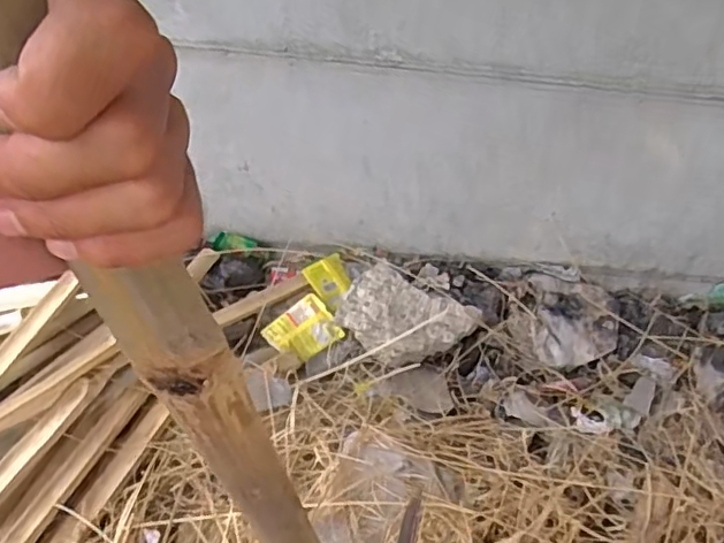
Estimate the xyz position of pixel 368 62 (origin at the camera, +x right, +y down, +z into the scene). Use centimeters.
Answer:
(1.1, -33.3, 104.1)

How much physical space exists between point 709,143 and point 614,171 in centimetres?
16.1

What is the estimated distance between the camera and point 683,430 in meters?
1.086

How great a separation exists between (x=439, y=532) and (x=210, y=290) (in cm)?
60.8

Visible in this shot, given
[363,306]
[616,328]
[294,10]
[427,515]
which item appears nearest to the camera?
[427,515]

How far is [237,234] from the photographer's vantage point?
4.105ft

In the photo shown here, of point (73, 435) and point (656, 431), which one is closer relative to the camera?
point (73, 435)

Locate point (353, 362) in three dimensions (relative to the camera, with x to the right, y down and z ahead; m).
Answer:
(-0.014, 0.157, 1.119)

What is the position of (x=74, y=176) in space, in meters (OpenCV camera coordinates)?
(-0.073, -0.024, 0.166)

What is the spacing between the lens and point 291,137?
3.740 feet

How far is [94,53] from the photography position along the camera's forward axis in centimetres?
14.6

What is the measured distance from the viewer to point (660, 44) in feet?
3.356

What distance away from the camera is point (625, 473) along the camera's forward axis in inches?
39.31

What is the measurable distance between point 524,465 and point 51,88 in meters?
0.863

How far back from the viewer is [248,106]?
1101 mm

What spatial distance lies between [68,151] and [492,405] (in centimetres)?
102.4

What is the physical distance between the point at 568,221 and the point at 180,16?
2.510 ft

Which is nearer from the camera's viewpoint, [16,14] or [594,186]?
[16,14]

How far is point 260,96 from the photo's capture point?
108.9 cm

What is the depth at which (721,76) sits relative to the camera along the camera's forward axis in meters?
1.053

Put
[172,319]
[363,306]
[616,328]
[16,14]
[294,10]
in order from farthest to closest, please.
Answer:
[616,328], [363,306], [294,10], [172,319], [16,14]

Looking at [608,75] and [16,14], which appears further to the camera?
[608,75]

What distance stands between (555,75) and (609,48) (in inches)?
3.49
